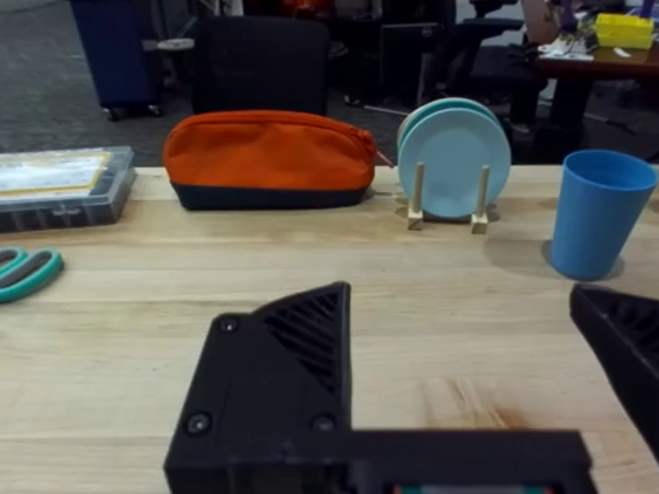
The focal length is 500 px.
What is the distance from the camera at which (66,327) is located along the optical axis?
42.9 cm

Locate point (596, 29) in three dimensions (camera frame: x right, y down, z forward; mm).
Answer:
(859, -699, 1576)

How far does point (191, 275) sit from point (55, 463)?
197mm

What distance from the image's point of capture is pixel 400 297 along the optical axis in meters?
0.448

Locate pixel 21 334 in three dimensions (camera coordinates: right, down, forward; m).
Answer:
(-0.254, 0.072, 0.424)

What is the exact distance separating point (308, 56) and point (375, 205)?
101.7cm

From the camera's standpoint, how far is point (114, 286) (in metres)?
0.472

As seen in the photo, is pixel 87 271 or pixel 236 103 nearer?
pixel 87 271

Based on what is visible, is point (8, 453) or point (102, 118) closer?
point (8, 453)

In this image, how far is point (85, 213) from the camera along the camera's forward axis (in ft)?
1.798

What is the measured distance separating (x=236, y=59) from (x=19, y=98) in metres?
2.832

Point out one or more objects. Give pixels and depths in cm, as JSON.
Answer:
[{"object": "cup", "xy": [599, 212], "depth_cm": 41.0}]

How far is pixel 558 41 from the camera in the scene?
160.5cm

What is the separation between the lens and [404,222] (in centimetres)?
55.0

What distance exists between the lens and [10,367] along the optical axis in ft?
1.293

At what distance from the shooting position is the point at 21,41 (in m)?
4.777

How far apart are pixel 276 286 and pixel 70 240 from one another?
0.237 meters

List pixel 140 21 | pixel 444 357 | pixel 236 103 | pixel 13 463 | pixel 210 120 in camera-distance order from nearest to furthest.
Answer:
pixel 13 463
pixel 444 357
pixel 210 120
pixel 236 103
pixel 140 21
